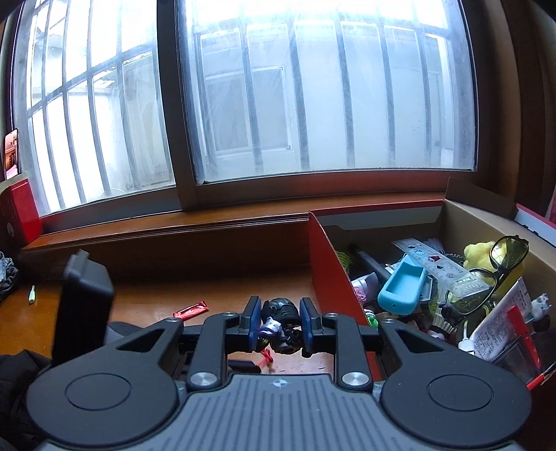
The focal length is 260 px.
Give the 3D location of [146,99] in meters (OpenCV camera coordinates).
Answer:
(-0.357, -0.373, 0.541)

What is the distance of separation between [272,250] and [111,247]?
0.328 metres

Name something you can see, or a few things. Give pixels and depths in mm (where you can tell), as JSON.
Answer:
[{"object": "black block", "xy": [84, 305]}, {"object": "ruler", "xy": [441, 265], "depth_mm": 238}, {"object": "red box", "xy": [328, 264]}, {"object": "window sill", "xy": [173, 226]}, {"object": "blue silicone case", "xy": [403, 288], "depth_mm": 224}]

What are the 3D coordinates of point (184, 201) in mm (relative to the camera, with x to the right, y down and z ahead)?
(-207, -83, 516)

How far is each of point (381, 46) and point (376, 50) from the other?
0.023 meters

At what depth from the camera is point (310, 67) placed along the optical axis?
20.66 inches

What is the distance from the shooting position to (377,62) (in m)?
0.511

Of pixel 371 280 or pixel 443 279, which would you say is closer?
pixel 443 279

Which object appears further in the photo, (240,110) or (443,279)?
(240,110)

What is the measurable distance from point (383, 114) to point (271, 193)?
368 mm

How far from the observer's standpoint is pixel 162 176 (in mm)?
630

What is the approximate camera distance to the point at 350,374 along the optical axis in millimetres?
59

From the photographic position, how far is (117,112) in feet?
1.808

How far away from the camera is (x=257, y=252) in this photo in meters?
0.445

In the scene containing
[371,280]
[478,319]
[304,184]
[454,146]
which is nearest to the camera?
[478,319]

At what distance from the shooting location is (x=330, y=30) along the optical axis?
1.565ft

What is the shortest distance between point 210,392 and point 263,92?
0.638 meters

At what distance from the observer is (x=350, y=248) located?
1.281 feet
